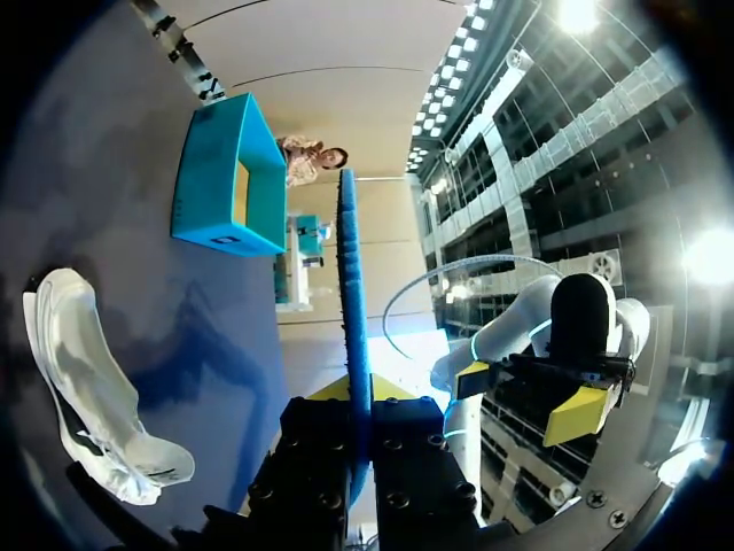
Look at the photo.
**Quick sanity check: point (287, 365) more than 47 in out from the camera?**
yes

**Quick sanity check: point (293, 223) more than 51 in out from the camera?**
yes

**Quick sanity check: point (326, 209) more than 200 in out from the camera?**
no

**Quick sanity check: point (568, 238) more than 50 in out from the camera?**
yes

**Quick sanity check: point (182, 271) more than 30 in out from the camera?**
no

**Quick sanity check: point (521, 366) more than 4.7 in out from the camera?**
yes

